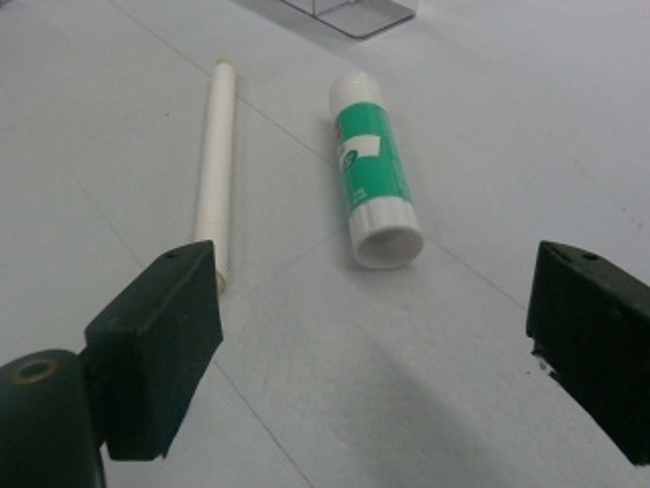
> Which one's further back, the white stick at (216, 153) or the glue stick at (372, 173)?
The white stick.
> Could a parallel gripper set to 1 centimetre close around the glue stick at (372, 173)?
No.
